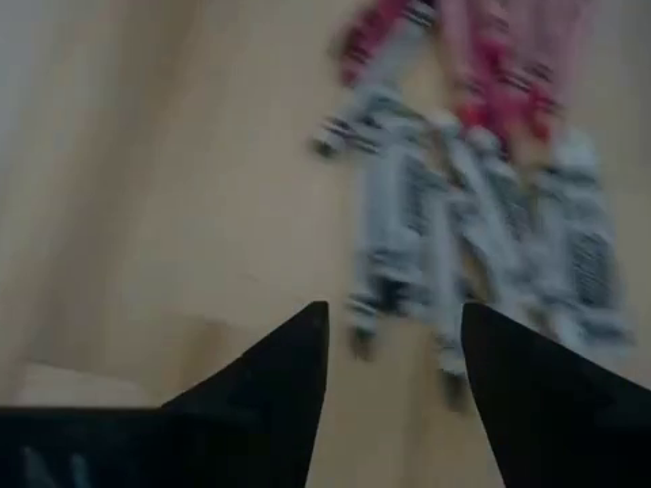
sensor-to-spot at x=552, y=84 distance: 17.7 cm
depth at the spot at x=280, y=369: 7.0 cm
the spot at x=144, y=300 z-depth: 16.4 cm
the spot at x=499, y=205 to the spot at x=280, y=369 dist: 12.5 cm
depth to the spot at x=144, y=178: 17.4 cm
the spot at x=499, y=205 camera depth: 16.4 cm
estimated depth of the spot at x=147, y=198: 17.3 cm
